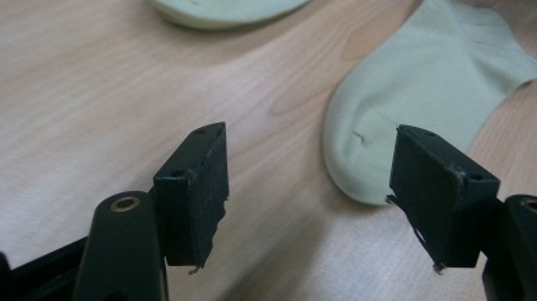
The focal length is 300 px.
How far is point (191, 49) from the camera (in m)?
0.150
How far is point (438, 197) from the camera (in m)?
0.075
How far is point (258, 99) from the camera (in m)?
0.145
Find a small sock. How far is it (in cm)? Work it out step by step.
Position in the image: (434, 80)
Edges: (373, 52), (465, 151)
Size in pixels = √((465 − 373)² + (151 − 52)²) = 135 px
Physical size ≈ 7.3 cm
Distance from the camera = focal length × physical size / size in pixels = 300 × 7.3 / 135 = 16.2 cm
